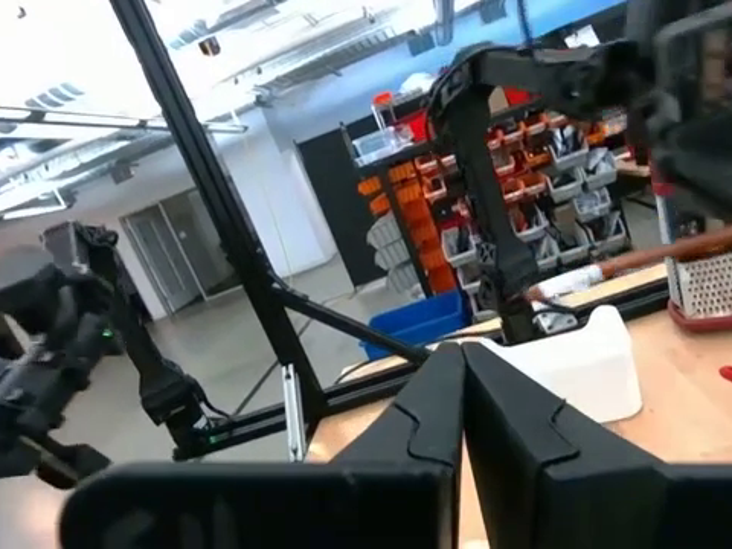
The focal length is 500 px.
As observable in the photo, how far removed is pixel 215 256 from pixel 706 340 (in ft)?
17.455

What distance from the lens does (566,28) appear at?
14.577ft

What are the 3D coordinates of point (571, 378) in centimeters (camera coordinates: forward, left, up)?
(50.3, -21.7, -11.0)

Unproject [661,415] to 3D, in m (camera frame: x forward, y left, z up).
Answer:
(0.488, -0.309, -0.148)

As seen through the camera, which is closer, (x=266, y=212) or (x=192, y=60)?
(x=192, y=60)

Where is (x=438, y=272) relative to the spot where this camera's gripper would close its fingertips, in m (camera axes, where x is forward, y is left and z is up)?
(2.622, -0.387, 0.032)

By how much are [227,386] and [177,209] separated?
254.6 cm

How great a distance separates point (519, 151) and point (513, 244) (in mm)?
1652

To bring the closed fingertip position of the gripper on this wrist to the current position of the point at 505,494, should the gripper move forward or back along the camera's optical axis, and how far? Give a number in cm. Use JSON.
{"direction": "back", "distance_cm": 3.7}

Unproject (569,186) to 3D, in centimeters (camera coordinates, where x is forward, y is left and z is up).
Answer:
(215.6, -91.8, 39.5)

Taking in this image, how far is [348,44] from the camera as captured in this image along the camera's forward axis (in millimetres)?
4858

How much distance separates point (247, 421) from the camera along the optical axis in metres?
0.900

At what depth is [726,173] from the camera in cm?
28.5

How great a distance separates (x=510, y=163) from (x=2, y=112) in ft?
13.523

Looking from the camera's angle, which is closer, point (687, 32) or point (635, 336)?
point (687, 32)

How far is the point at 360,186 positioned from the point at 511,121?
3.138ft

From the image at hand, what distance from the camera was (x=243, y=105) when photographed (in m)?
5.204

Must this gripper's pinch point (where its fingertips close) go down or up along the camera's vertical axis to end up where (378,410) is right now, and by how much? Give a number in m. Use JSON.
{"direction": "down", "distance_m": 0.194}

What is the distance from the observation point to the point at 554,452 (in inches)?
2.29

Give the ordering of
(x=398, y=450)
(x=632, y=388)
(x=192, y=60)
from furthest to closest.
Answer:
(x=192, y=60) → (x=632, y=388) → (x=398, y=450)

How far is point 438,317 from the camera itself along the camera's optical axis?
2.546 m

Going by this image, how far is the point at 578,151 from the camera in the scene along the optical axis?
2.106 metres

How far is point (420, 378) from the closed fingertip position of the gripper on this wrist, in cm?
2.6

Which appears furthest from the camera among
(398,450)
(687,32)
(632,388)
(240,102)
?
(240,102)

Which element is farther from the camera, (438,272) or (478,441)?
(438,272)

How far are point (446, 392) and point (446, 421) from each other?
10 millimetres

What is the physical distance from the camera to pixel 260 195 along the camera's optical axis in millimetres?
5369
